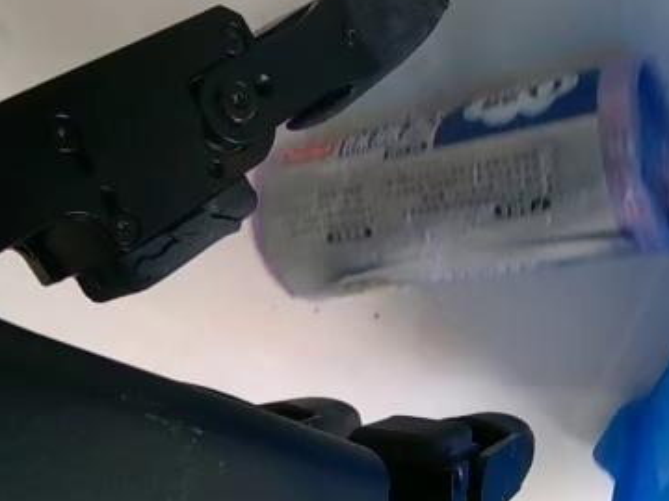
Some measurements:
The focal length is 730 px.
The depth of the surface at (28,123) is 7.7 centimeters.
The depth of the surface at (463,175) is 17.9 centimeters.
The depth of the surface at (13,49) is 26.4 centimeters.
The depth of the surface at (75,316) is 35.1 centimeters.
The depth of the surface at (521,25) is 19.4 centimeters.
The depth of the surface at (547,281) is 24.5 centimeters.
